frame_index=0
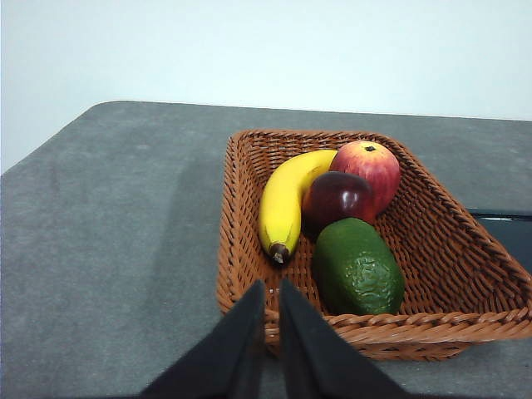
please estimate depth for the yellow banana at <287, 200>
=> ~33.1 centimetres.
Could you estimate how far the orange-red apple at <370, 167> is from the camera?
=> ~34.8 centimetres.
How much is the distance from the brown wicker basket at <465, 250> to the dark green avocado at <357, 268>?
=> ~9.5 centimetres.
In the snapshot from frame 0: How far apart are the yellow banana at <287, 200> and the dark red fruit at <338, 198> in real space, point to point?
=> ~4.5 centimetres.
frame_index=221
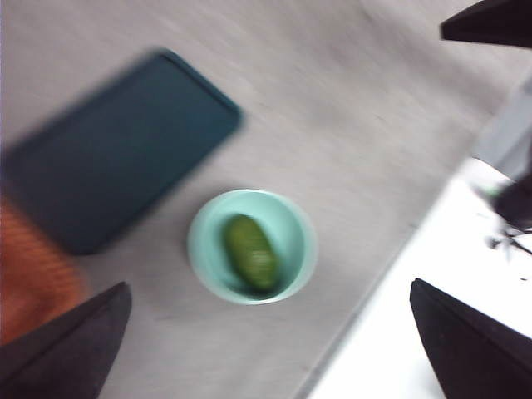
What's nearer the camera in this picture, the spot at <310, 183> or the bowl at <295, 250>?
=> The bowl at <295, 250>.
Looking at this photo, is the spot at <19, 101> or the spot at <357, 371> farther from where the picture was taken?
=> The spot at <19, 101>.
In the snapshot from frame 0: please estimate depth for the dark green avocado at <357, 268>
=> ~24.5 centimetres.
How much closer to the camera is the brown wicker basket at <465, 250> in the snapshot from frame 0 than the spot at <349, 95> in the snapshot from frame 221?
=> 26.7 centimetres.
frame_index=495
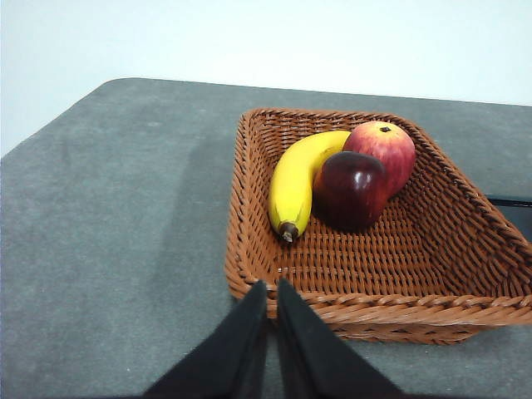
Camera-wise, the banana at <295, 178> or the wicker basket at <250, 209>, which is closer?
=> The wicker basket.
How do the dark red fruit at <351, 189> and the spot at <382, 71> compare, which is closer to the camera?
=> The dark red fruit at <351, 189>.
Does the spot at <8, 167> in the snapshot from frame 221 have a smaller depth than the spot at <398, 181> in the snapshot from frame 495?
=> No.
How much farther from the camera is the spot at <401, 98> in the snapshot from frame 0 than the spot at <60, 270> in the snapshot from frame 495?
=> 44.5 centimetres.
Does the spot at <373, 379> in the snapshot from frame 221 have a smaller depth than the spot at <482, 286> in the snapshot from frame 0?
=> No.
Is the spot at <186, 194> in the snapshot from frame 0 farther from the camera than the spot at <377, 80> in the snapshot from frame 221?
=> No.
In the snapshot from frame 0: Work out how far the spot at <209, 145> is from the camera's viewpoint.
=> ~55.4 centimetres.
